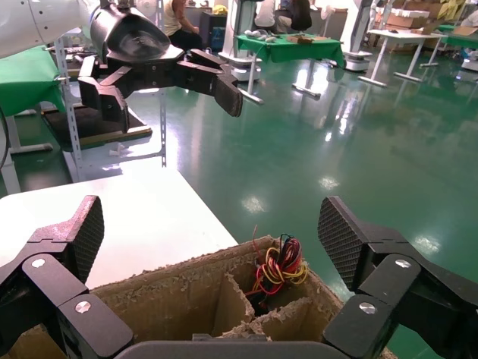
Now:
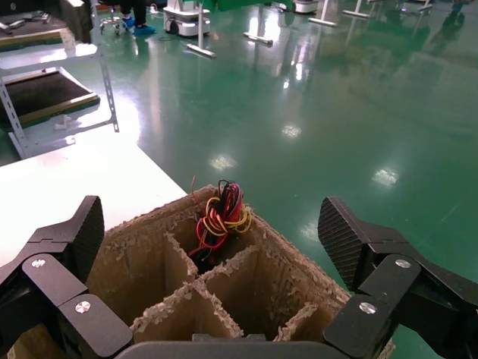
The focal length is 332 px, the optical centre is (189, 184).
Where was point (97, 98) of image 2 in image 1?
[150, 130]
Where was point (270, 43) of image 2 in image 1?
[317, 96]
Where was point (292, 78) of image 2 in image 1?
[335, 132]
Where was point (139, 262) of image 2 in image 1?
[198, 296]
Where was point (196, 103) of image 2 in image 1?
[238, 145]
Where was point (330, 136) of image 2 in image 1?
[370, 194]
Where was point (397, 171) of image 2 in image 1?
[440, 241]
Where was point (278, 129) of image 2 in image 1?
[316, 180]
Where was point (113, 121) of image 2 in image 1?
[162, 154]
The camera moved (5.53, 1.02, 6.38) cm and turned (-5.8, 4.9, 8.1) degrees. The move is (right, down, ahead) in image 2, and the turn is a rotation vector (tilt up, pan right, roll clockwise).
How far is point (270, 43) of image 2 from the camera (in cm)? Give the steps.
In image 1: (317, 96)
Lens distortion: small
Corrected for the turn = (317, 96) rotated by (5.8, -4.9, -8.1) degrees = (273, 46)
Shift in x = 273 − 270 = 3 px, too small to triangulate
Estimated depth ≈ 415.0 cm
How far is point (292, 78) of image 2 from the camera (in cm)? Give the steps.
In image 1: (335, 132)
Lens distortion: small
Corrected for the turn = (335, 132) rotated by (5.8, -4.9, -8.1) degrees = (294, 81)
Shift in y = 81 − 78 = 3 px, too small to triangulate
Estimated depth ≈ 328.7 cm
